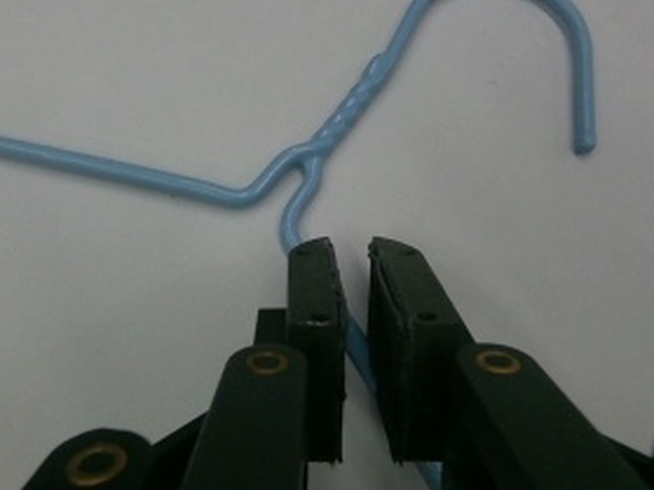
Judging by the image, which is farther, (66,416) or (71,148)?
(71,148)

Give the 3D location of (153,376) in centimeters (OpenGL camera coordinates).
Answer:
(-3.2, -2.4, -9.2)

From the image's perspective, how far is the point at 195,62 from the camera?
5.15 inches

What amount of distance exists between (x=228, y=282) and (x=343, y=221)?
0.092ft

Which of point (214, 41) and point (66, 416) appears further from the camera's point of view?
point (214, 41)

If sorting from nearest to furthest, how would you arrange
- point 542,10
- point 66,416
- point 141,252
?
point 66,416, point 141,252, point 542,10

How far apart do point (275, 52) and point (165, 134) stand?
3.6cm

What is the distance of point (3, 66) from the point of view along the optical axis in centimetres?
12.8

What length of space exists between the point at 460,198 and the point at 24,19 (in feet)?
0.41

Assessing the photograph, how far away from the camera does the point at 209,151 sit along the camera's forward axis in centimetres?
12.2

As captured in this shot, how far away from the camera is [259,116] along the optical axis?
0.413 feet

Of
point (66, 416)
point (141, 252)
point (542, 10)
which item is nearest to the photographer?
point (66, 416)

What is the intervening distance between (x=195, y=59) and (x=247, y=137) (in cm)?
2.7

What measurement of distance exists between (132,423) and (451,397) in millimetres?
56

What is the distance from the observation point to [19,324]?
0.11 meters

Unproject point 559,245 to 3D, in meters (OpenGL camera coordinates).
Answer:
(0.052, 0.000, -0.117)

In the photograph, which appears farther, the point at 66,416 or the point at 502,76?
the point at 502,76

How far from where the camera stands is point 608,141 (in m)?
0.13

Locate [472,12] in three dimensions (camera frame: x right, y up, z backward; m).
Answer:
(0.039, 0.062, -0.138)

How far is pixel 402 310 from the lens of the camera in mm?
76

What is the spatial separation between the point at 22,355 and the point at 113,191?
4.1 cm

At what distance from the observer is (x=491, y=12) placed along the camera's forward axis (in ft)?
0.45

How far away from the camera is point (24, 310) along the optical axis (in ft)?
0.35
